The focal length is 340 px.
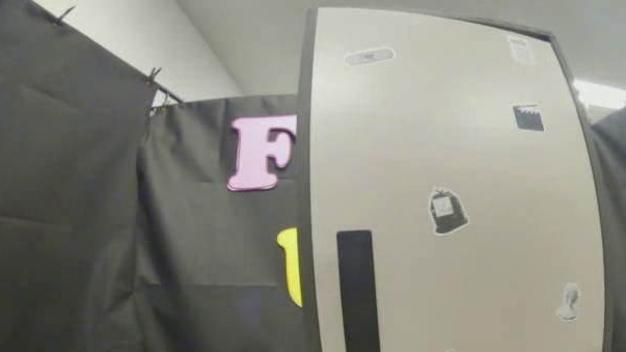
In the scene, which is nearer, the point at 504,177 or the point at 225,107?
the point at 504,177

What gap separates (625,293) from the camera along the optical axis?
0.760 m

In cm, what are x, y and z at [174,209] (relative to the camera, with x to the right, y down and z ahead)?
(-46.6, 10.3, 104.7)

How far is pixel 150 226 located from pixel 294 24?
2093 mm

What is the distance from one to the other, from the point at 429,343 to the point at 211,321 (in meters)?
0.795

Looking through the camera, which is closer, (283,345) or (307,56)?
(307,56)

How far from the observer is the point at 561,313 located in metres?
0.278

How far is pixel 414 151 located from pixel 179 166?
980 millimetres

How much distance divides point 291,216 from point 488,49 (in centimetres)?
82.0

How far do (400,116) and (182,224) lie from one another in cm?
87.5

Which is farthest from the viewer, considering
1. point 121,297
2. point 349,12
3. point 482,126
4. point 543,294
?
point 121,297

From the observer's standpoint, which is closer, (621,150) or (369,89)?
(369,89)

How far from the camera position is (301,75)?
0.397 metres

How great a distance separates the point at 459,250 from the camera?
31.5 centimetres

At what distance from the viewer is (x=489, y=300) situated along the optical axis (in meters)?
0.294

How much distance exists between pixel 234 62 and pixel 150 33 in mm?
1228

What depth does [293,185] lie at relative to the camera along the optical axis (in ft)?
3.698

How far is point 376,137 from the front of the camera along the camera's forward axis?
36.3 cm

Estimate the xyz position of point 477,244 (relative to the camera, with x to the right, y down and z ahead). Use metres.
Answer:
(0.174, 0.080, 0.316)

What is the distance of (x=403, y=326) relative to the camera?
29.4 cm

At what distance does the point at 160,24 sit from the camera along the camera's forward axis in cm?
184.8

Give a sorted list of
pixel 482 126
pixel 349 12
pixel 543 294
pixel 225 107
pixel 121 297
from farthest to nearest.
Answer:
1. pixel 225 107
2. pixel 121 297
3. pixel 349 12
4. pixel 482 126
5. pixel 543 294

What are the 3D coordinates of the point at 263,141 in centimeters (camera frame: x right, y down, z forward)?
(-18.5, -14.5, 121.1)
